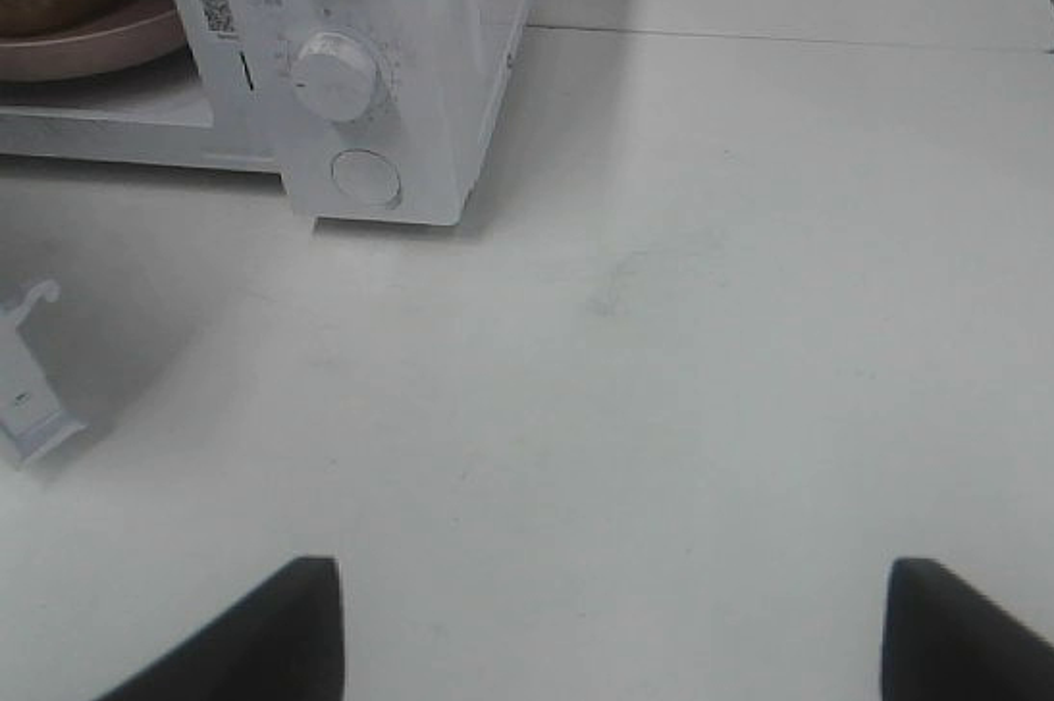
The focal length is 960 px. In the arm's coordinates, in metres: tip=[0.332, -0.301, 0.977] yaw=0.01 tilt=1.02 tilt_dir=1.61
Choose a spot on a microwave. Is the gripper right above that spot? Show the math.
Microwave: pixel (415, 64)
Going straight down, the gripper lands: below the picture
Offset right in the picture: about -0.095 m
Offset up in the picture: about 0.343 m
Picture right, in the arm's axes = (cos(yaw), sin(yaw)) = (cos(0.01), sin(0.01)) = (1.000, 0.010)
Picture up, in the arm's axes = (-sin(yaw), cos(yaw)) = (-0.010, 1.000)
Move = offset right * picture right + offset up * picture up = -0.095 * (1.000, 0.010) + 0.343 * (-0.010, 1.000) = (-0.098, 0.342) m
Goal = tip + move = (0.332, -0.301) + (-0.098, 0.342) = (0.234, 0.041) m
Length of the move = sqrt((-0.098)^2 + 0.342^2) = 0.356 m
Lined up (within 0.02 m)? 0.356 >= 0.02, so no
